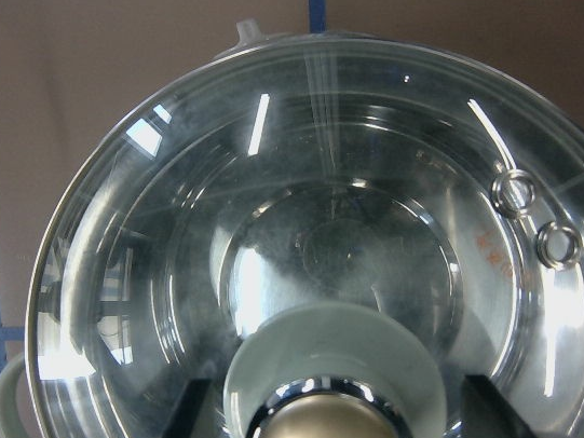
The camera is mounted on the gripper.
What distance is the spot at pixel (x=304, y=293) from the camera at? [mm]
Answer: 277 mm
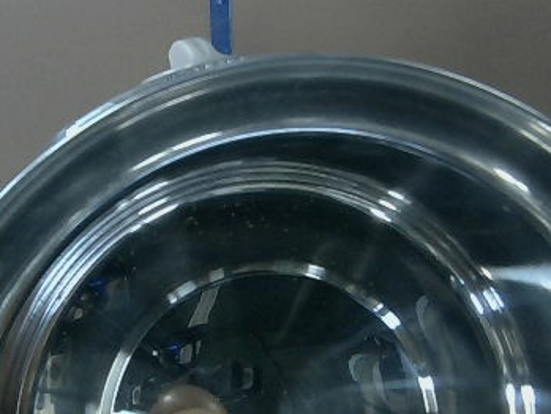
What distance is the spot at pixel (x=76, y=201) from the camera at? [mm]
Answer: 201 mm
